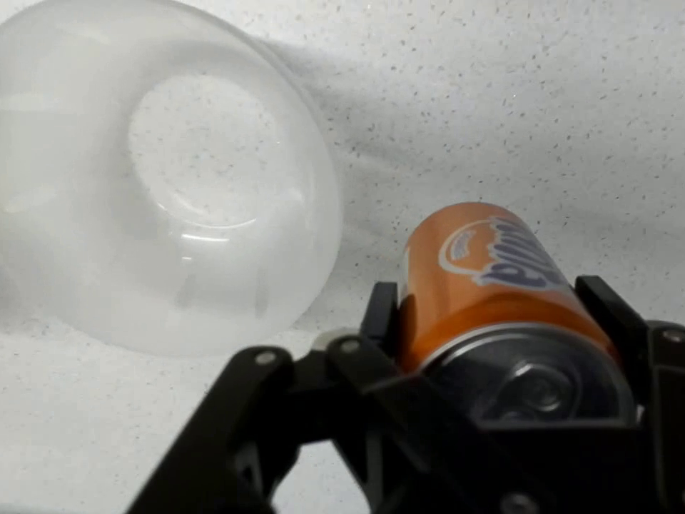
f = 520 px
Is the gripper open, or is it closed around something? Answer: The gripper is closed around an object.
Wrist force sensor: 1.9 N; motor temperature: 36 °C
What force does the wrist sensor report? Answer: The wrist sensor reports a force of 1.9 N.
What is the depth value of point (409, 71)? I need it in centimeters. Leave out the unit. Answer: 31.9
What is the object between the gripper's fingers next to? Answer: It is next to a translucent white bowl.
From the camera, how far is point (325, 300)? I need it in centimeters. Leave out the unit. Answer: 40.2
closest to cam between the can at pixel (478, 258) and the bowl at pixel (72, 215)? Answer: can
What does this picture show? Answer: A black robot gripper holds an orange drink can beside a translucent bowl on a speckled white surface.
